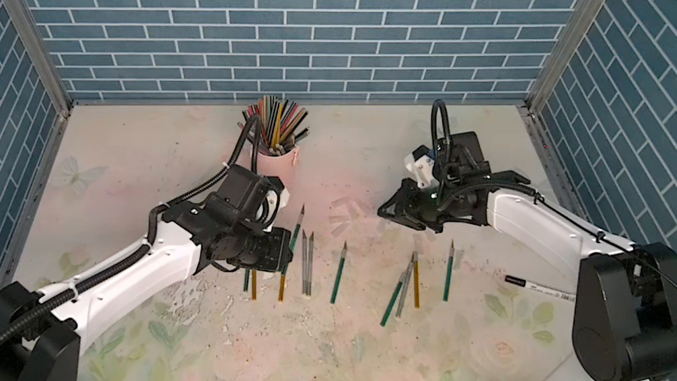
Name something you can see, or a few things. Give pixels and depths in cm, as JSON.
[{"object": "silver carving knife", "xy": [402, 290], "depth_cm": 92.5}, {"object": "green knife left row", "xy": [337, 290], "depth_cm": 92.5}, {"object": "yellow carving knife", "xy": [414, 258], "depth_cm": 96.7}, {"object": "dark green carving knife", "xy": [396, 290], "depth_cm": 92.5}]
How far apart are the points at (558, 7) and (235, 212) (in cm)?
86.6
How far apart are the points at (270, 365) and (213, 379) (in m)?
0.098
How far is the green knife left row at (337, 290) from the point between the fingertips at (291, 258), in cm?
14.9
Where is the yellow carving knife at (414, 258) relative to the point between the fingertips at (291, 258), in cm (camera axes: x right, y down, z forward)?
24.3, 3.0, 13.0
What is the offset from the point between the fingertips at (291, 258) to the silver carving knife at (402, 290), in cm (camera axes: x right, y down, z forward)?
20.9, 8.0, 8.8
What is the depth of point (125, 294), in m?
0.500
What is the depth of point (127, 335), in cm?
87.1
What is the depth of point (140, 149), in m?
1.141
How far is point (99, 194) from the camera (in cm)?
106.9
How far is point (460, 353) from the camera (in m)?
0.857
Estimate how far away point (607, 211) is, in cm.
101.7
